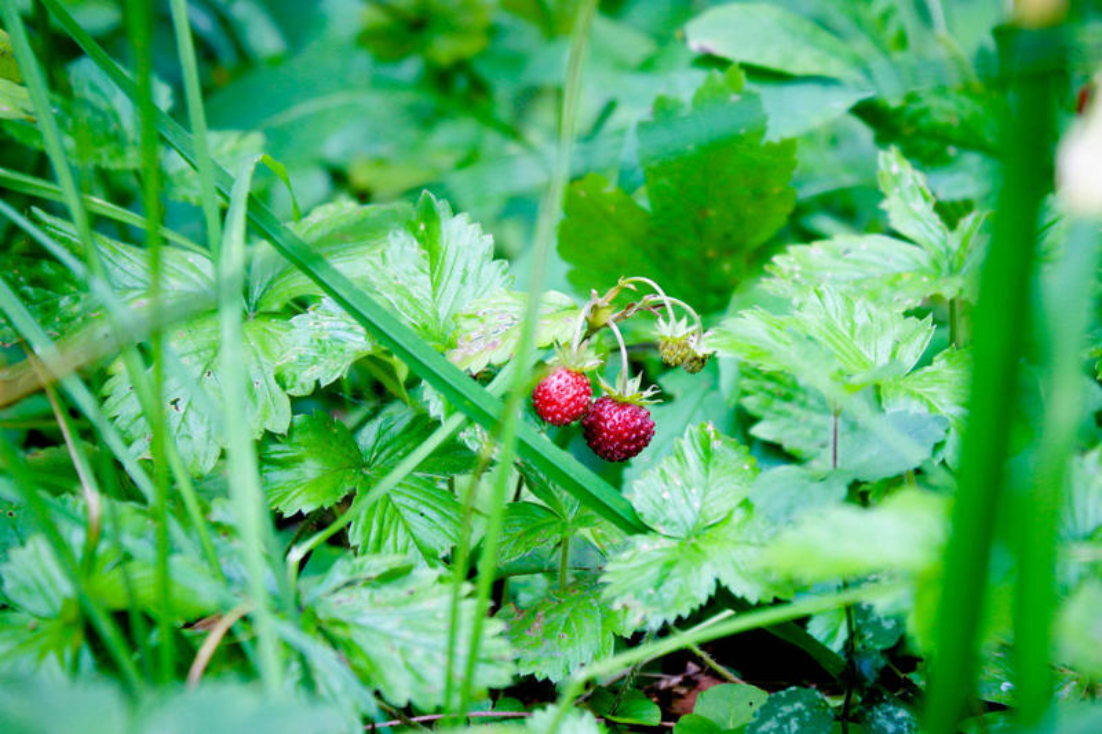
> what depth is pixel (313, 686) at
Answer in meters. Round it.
roughly 0.12 m
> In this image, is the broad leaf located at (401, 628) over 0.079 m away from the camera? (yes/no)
yes
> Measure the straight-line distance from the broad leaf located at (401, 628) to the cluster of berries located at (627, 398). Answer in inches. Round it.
roughly 2 in
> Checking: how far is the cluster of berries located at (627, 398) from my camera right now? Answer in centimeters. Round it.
roughly 17 cm
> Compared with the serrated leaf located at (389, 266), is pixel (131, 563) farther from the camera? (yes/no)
no
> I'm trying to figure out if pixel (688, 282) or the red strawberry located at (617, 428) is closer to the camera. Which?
the red strawberry located at (617, 428)
